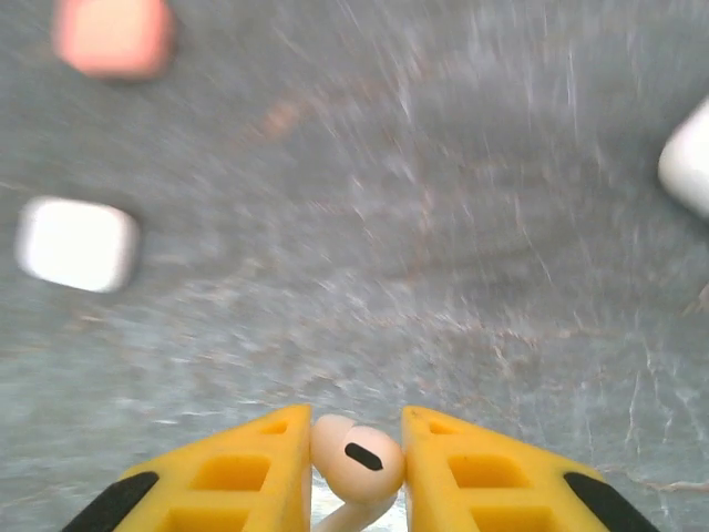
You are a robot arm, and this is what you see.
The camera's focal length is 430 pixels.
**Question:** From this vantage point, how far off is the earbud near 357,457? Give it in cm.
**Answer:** ~8.3cm

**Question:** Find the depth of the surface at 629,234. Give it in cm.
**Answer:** ~16.6cm

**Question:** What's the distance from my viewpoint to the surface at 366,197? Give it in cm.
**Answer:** ~19.7cm

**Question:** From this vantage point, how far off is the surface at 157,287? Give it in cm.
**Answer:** ~22.3cm

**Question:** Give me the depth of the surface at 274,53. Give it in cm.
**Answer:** ~21.7cm

